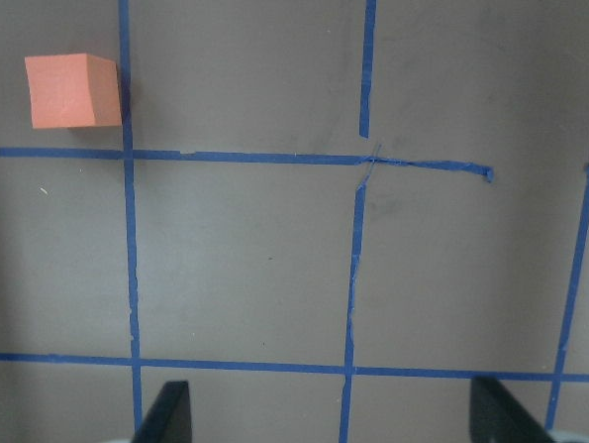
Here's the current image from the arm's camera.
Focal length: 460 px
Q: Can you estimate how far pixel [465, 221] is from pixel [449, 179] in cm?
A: 4.8
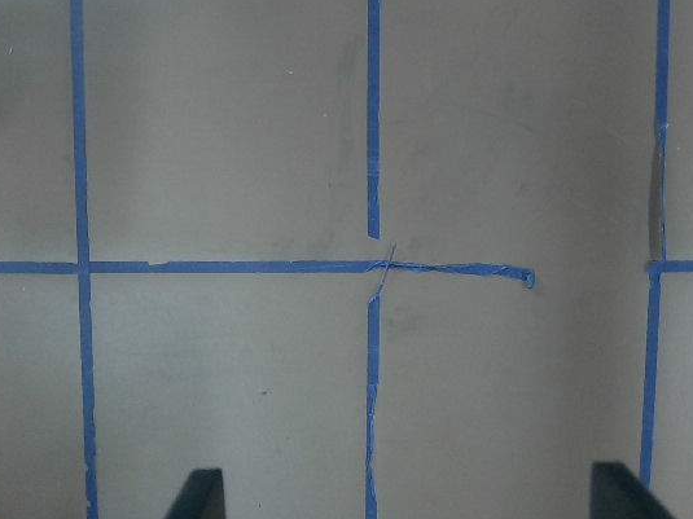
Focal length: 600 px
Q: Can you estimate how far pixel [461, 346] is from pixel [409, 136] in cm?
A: 18.1
